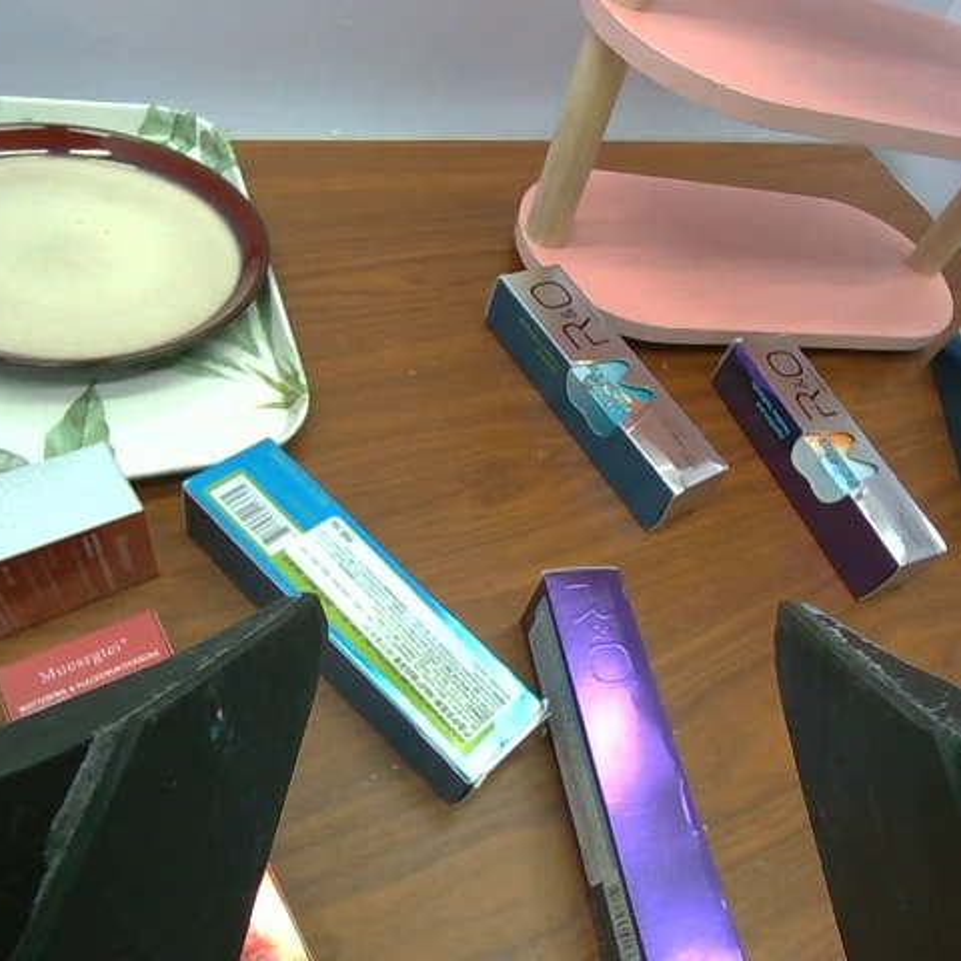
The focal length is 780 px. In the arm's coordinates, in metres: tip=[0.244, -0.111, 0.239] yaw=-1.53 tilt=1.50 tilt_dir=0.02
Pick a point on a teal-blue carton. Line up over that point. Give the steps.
Teal-blue carton: at (405, 661)
Going straight down, the gripper lands at: (410, 872)
Gap right in the image: about -0.017 m
Gap up in the image: about 0.075 m
Image right, in the arm's axes = (cos(yaw), sin(yaw)) = (cos(-1.53), sin(-1.53)) = (0.041, -0.999)
Image up, in the arm's axes = (-sin(yaw), cos(yaw)) = (0.999, 0.041)
Move = gap right * image right + gap up * image up = -0.017 * (0.041, -0.999) + 0.075 * (0.999, 0.041) = (0.074, 0.020) m
Goal = tip + move = (0.244, -0.111) + (0.074, 0.020) = (0.318, -0.091) m
Distance to move = sqrt(0.074^2 + 0.020^2) = 0.077 m
Lined up already (within 0.02 m)? 0.077 >= 0.02, so no
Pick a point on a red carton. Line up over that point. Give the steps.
Red carton: at (89, 661)
Going straight down, the gripper lands at: (410, 872)
Gap right in the image: about -0.135 m
Gap up in the image: about 0.058 m
Image right, in the arm's axes = (cos(yaw), sin(yaw)) = (cos(-1.53), sin(-1.53)) = (0.041, -0.999)
Image up, in the arm's axes = (-sin(yaw), cos(yaw)) = (0.999, 0.041)
Move = gap right * image right + gap up * image up = -0.135 * (0.041, -0.999) + 0.058 * (0.999, 0.041) = (0.052, 0.137) m
Goal = tip + move = (0.244, -0.111) + (0.052, 0.137) = (0.296, 0.026) m
Distance to move = sqrt(0.052^2 + 0.137^2) = 0.147 m
Lined up already (within 0.02 m)? 0.147 >= 0.02, so no
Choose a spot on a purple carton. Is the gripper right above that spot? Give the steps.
Purple carton: at (659, 905)
Going straight down, the gripper lands at: (410, 872)
Gap right in the image: about 0.092 m
Gap up in the image: about -0.016 m
Image right, in the arm's axes = (cos(yaw), sin(yaw)) = (cos(-1.53), sin(-1.53)) = (0.041, -0.999)
Image up, in the arm's axes = (-sin(yaw), cos(yaw)) = (0.999, 0.041)
Move = gap right * image right + gap up * image up = 0.092 * (0.041, -0.999) + (-0.016) * (0.999, 0.041) = (-0.012, -0.093) m
Goal = tip + move = (0.244, -0.111) + (-0.012, -0.093) = (0.232, -0.204) m
Distance to move = sqrt((-0.012)^2 + (-0.093)^2) = 0.094 m
Lined up (within 0.02 m)? 0.094 >= 0.02, so no
